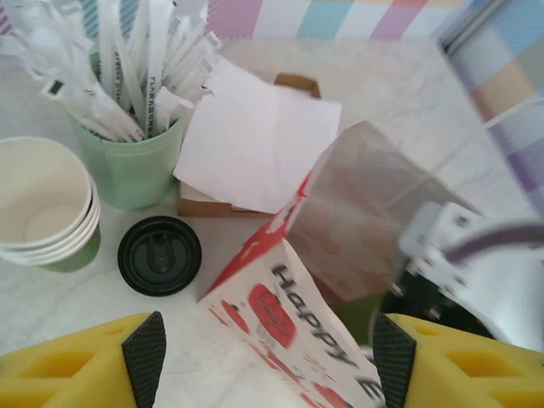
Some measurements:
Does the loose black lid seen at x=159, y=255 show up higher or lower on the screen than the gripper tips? higher
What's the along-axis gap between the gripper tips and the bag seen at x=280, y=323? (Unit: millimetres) 106
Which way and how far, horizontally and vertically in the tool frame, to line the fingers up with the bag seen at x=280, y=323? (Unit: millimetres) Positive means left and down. -9, 105
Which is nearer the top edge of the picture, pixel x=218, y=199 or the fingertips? pixel x=218, y=199
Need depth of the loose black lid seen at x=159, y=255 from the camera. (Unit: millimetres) 384
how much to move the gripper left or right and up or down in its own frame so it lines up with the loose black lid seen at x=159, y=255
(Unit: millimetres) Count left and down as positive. 124, 148
